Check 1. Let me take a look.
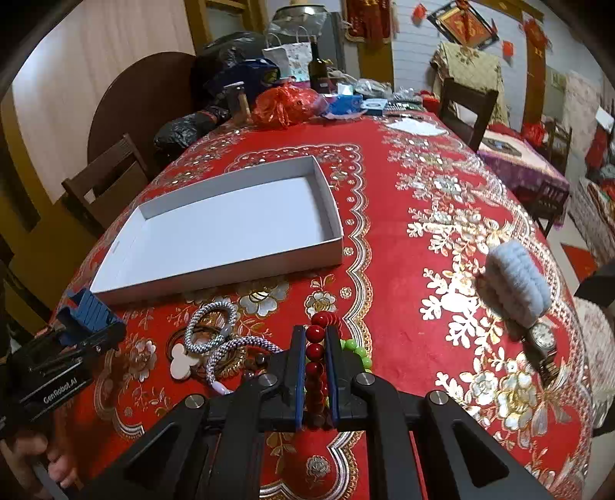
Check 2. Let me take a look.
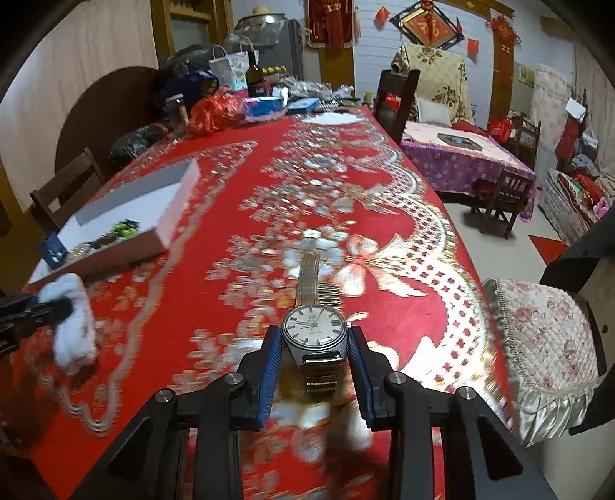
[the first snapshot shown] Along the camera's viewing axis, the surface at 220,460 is 3.9 cm out.
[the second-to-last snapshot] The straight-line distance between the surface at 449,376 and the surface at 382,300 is 8.9 cm.
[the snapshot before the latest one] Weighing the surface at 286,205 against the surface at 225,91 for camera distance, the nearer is the surface at 286,205.
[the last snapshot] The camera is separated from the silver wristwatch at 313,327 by 11.6 cm.
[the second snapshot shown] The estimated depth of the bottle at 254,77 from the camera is 71.2 cm.
